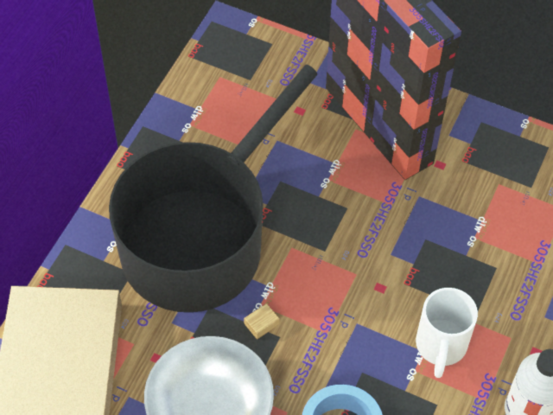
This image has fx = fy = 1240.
Prompt: What distance is the spot at (389, 86) from the camera at in feet?
Response: 5 feet.

Prompt: What distance is the pot at (194, 216) from the camera at in feet?
Response: 6 feet.

Prompt: What distance is the block at (262, 321) from the camera at in feet?
Response: 5 feet.

Prompt: What distance is the box at (393, 74) from the camera at in feet?
Response: 5 feet.

Prompt: What distance is the spot at (164, 253) from the camera at in feet?
Response: 6 feet.

Prompt: What distance is the mug at (448, 319) from the camera at in feet?
Response: 5 feet.

Prompt: What's the depth to the spot at (3, 29) in feet?
Response: 6 feet.

